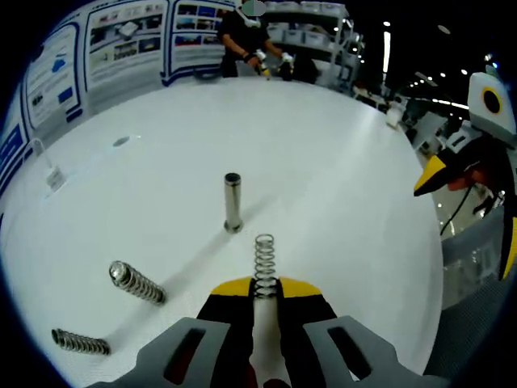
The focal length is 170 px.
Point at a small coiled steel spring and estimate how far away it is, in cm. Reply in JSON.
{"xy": [264, 257], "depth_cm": 13.5}
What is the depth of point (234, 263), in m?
0.13
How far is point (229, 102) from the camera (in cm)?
44.5
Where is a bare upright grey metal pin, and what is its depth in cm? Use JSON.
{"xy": [233, 203], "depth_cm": 12.5}
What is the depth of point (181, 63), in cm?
140.5
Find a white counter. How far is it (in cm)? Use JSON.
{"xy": [339, 162], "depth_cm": 26.5}
